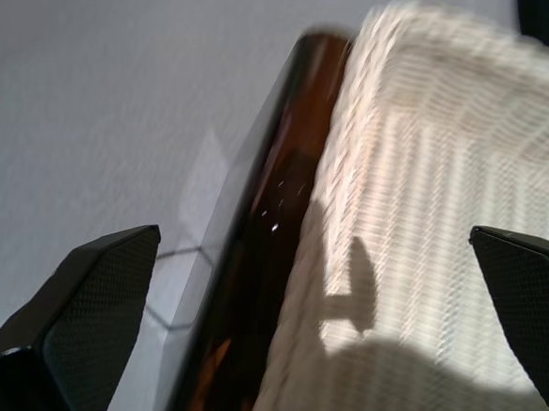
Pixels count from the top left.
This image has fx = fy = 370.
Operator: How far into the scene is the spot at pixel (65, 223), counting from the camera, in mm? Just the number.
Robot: 520
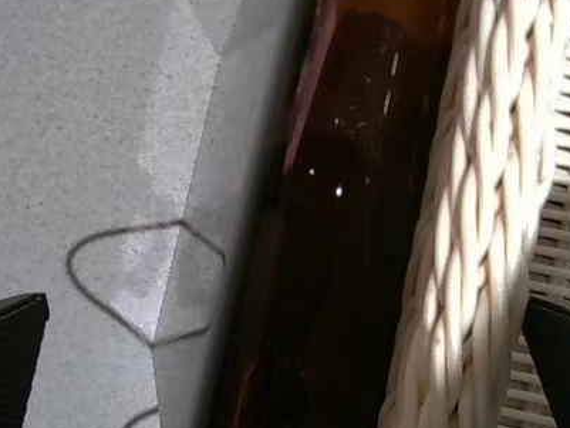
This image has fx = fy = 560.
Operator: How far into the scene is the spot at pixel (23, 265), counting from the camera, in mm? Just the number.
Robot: 462
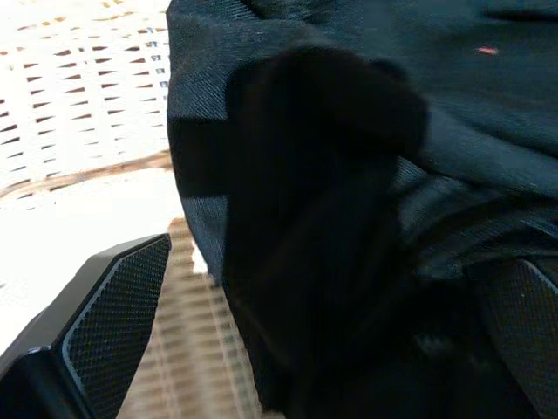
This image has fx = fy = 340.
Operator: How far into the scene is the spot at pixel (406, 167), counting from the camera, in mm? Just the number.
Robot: 101
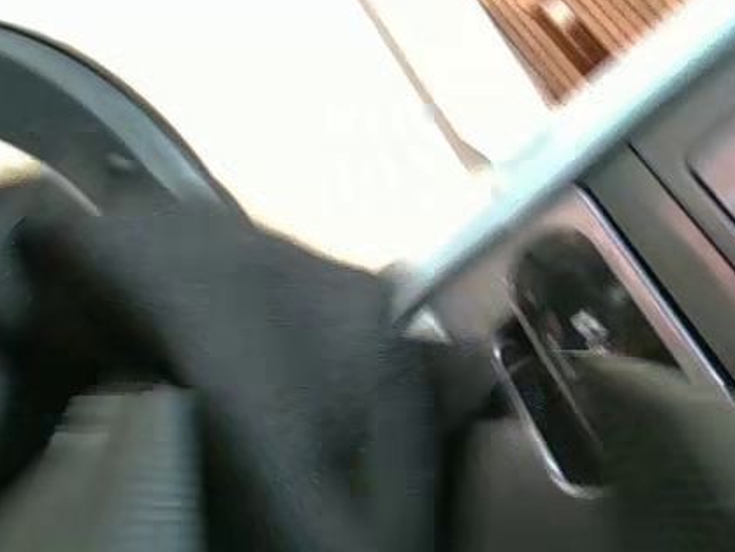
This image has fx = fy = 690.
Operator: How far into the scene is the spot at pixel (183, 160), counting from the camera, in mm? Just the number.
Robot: 336
